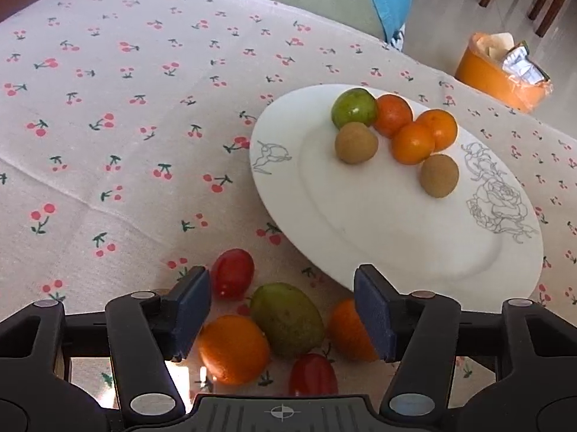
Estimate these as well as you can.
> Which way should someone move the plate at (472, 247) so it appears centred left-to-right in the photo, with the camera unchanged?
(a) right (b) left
(b)
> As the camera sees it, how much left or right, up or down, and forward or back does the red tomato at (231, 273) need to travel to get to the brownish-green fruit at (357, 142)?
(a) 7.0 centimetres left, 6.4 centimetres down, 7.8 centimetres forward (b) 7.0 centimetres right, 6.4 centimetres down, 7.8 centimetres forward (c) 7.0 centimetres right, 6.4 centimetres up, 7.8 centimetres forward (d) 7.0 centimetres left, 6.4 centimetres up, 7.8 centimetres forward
(c)
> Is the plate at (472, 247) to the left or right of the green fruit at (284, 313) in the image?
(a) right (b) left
(a)
